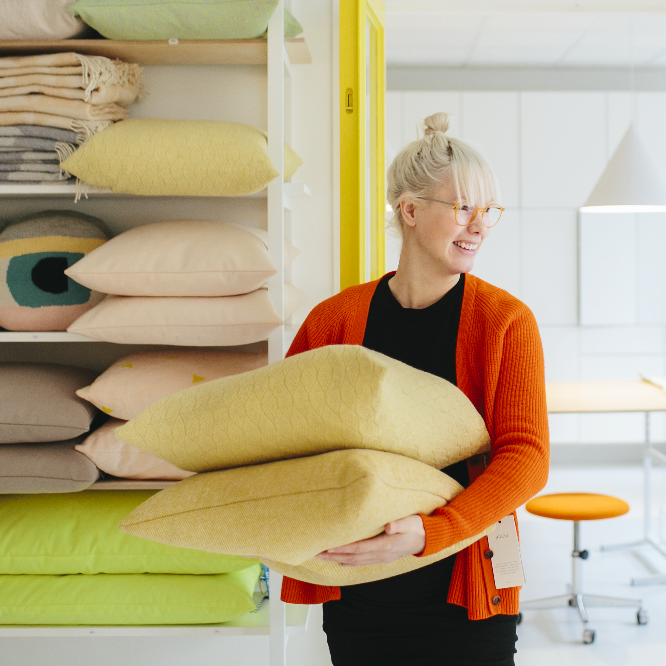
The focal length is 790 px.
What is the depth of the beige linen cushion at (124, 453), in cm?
178.2
